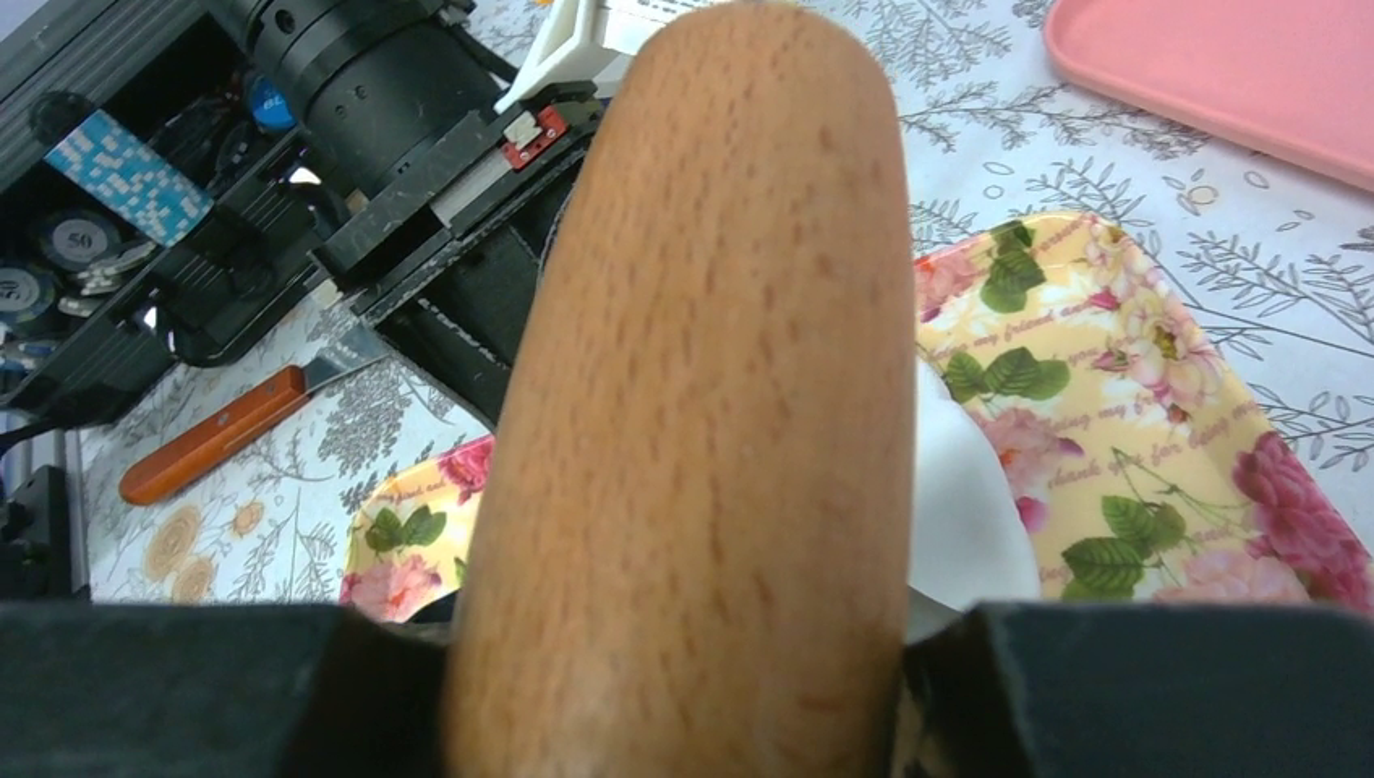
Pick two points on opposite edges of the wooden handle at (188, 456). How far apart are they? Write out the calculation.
True size ≈ 11.4 cm
Opposite edges: (123, 499), (303, 382)
Size in the image = √((303 - 123)² + (499 - 382)²) = 215 px
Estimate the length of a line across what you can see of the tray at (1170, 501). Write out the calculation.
True size ≈ 6.2 cm
Opposite edges: (1025, 523), (1231, 371)
Size in the image = √((1231 - 1025)² + (523 - 371)²) = 256 px
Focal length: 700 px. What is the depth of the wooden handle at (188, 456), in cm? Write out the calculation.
Depth = focal length × true size / size in the image = 700 × 11.4 / 215 = 37.1 cm
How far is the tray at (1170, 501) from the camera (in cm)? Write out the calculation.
Depth = focal length × true size / size in the image = 700 × 6.2 / 256 = 17.0 cm
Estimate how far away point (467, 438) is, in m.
0.30
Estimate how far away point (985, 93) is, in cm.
27.5
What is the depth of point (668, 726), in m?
0.04
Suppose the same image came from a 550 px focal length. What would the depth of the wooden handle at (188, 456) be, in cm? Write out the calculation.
Depth = focal length × true size / size in the image = 550 × 11.4 / 215 = 29.2 cm
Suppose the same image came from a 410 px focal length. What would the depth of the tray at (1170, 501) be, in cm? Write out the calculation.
Depth = focal length × true size / size in the image = 410 × 6.2 / 256 = 9.9 cm
